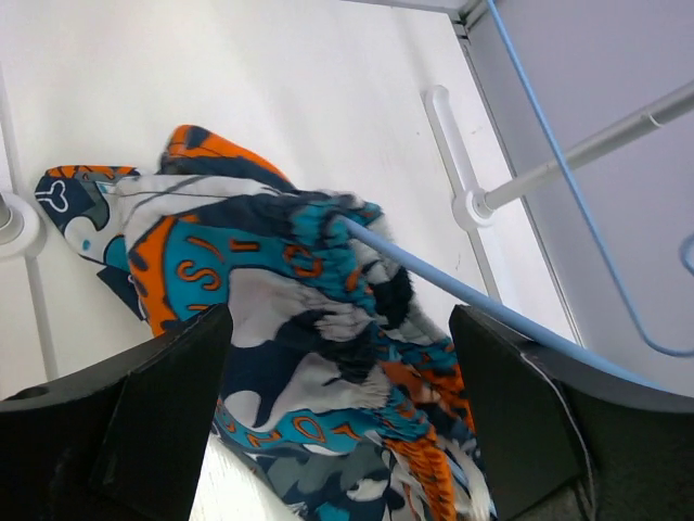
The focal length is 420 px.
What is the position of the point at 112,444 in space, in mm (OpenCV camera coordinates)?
(-43, 33, 76)

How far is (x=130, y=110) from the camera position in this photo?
0.42 meters

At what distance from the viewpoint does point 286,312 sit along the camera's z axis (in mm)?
165

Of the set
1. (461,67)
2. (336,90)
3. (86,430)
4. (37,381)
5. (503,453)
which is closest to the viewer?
(86,430)

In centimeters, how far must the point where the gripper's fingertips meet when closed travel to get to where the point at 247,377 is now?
6.6

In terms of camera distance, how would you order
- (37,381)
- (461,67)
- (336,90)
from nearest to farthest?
(37,381)
(336,90)
(461,67)

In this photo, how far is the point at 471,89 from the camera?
67.7cm

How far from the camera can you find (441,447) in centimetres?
17.0

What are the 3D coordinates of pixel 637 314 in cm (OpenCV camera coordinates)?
(43.4, 7.5, 62.9)

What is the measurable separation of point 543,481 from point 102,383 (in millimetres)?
90

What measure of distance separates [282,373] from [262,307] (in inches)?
1.29

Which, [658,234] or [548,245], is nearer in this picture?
[658,234]

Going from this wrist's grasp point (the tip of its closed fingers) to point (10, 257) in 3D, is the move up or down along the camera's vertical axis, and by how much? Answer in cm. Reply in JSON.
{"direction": "up", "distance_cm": 2.4}

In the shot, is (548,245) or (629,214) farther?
(548,245)

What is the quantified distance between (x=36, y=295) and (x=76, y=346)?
51 millimetres

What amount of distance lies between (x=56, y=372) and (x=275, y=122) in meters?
0.33

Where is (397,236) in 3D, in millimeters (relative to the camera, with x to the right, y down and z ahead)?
(61, -35, 530)

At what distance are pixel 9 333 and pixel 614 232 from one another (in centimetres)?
73.8

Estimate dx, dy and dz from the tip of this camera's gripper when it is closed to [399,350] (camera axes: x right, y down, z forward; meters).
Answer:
(0.021, 0.013, 0.013)

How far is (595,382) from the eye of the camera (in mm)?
83

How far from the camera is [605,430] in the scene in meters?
0.07

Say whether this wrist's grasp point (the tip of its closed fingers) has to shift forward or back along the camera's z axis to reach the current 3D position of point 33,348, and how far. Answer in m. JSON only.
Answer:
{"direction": "forward", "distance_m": 0.172}

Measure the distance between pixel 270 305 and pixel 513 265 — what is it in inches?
20.61

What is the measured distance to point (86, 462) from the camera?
6.8cm

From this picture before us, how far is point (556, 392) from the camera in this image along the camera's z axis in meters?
0.08

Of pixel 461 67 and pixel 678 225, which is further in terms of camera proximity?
pixel 461 67

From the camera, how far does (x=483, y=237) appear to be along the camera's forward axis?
572 millimetres
